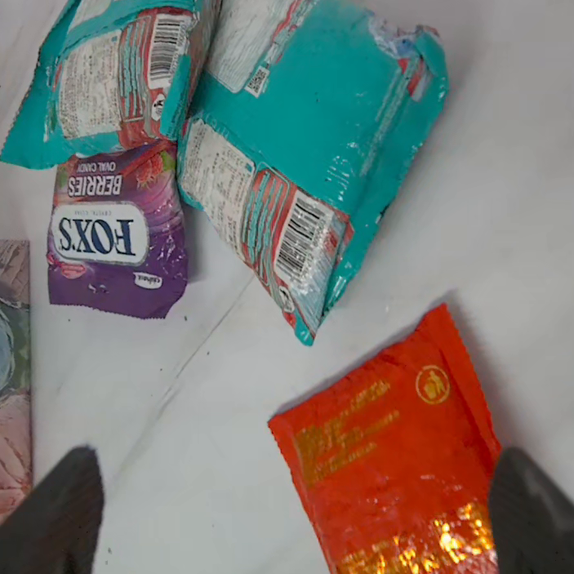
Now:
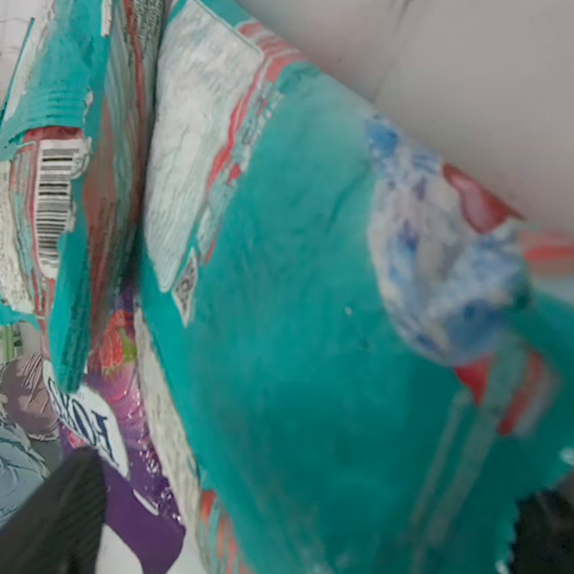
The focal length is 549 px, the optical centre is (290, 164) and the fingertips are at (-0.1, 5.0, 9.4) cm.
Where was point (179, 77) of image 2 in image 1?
out of view
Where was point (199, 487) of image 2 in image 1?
[254, 173]
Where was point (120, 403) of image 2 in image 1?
[152, 202]
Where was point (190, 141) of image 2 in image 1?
[257, 21]
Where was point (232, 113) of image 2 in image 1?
[289, 5]
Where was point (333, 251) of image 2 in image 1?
[349, 43]
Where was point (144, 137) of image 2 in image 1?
[216, 24]
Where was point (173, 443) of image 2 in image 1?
[228, 171]
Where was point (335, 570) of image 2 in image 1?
[344, 144]
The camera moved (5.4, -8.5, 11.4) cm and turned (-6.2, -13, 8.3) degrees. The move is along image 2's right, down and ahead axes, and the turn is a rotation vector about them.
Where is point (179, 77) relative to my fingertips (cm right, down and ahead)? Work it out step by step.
In image 1: out of view, so can't triangulate
Depth ~ 13.8 cm
Right of the camera ~ -2.8 cm
Down from the camera ~ -2.0 cm
Offset = (right, down, depth) - fingertips = (-2.8, -2.0, 13.8) - (-0.1, 5.0, 9.4) = (-2.7, -7.0, 4.4) cm
Between the fingers? no
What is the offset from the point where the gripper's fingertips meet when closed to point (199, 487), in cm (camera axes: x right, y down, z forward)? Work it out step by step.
In image 1: (254, 173)
Lens distortion: small
Corrected for the turn = (254, 173) rotated by (6.2, 13, -8.3) degrees = (377, 109)
Parallax in y = 109 - 487 = -378 px
Pixels from centre = 109 - 164 = -55 px
Depth = (focal length * move down - pixels from centre * move ahead) / parallax = (549 * (-8.5) - (-55) * 11.4) / (-378) = (-4666.5 - (-627)) / (-378) = -4039.5 / (-378) = 10.7 cm
Right of the camera ~ -1.8 cm
Down from the camera ~ 5.9 cm
Offset = (right, down, depth) - fingertips = (-1.8, 5.9, 10.7) - (-0.1, 5.0, 9.4) = (-1.7, 0.9, 1.3) cm
Between the fingers? maybe
